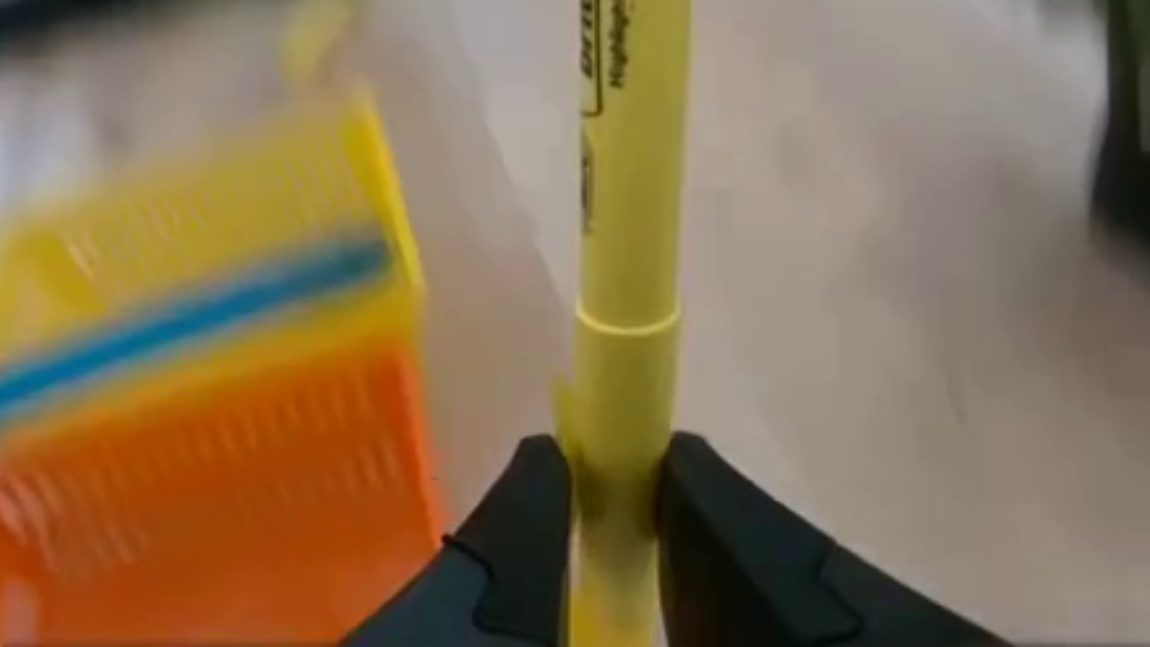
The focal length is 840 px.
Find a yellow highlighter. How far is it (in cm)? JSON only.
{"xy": [614, 306], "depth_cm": 9.2}
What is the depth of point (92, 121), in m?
0.462
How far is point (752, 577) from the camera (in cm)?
6.8
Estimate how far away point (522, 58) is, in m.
0.427
